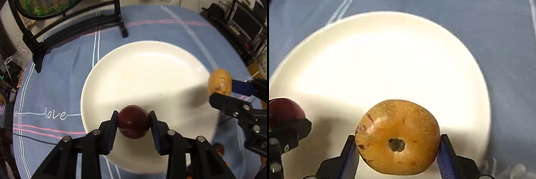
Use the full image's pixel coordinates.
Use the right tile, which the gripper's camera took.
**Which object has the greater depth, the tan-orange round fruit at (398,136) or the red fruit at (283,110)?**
red fruit

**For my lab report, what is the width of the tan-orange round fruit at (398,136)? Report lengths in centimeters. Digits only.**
4.4

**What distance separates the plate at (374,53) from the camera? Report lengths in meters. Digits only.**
0.260

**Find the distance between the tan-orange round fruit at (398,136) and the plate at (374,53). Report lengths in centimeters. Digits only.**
17.2

